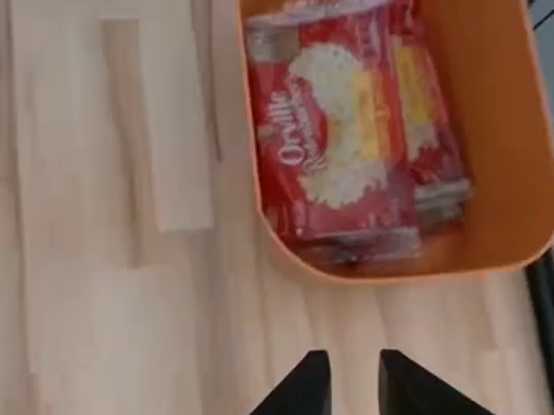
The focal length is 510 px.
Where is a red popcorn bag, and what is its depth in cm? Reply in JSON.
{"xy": [337, 185], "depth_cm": 34.5}
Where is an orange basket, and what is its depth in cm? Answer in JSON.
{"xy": [479, 35], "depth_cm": 36.2}
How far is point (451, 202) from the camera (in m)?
0.38
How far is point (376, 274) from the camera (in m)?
0.37
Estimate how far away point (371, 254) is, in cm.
35.0
